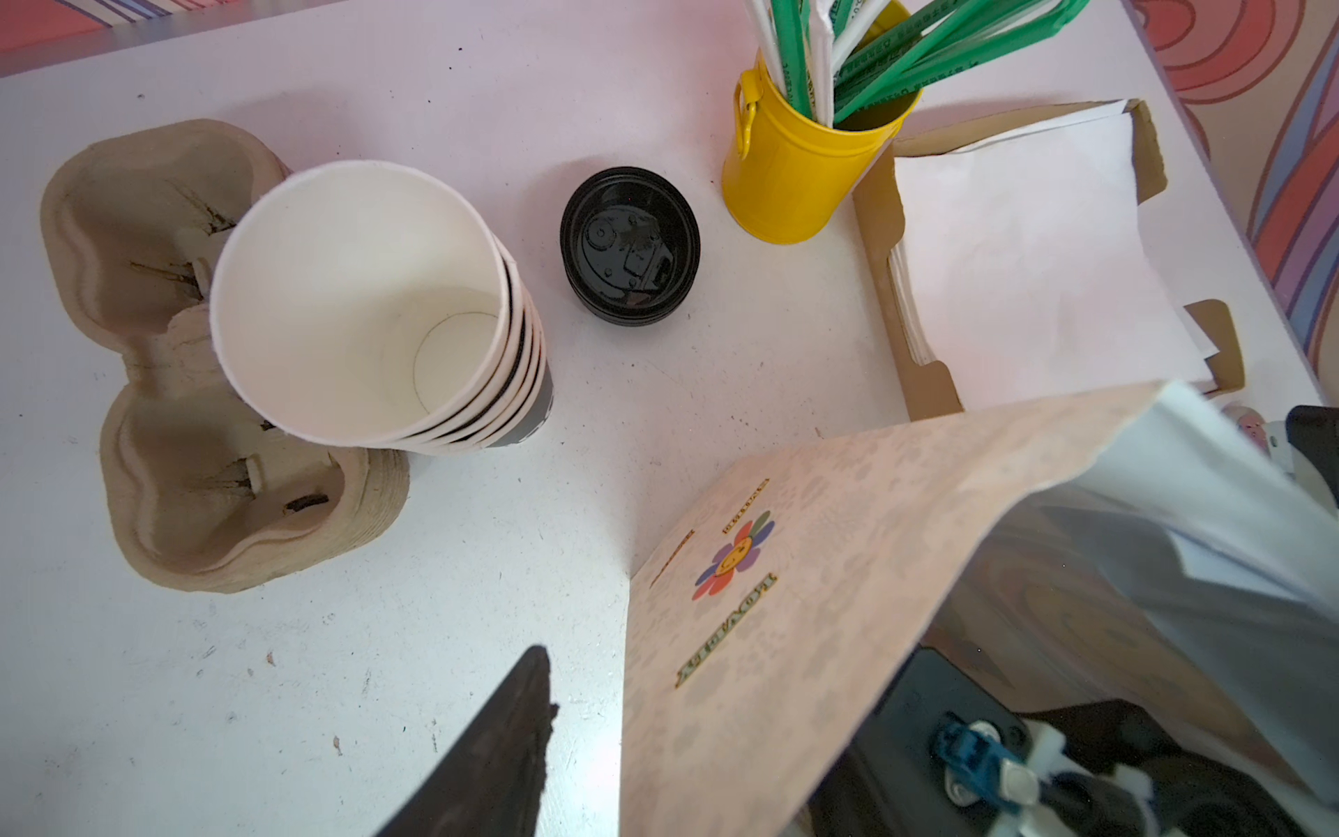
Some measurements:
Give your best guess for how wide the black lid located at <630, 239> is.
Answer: I'd put it at 9.0 cm.
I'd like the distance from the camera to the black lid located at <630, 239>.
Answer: Roughly 31.9 cm from the viewpoint.
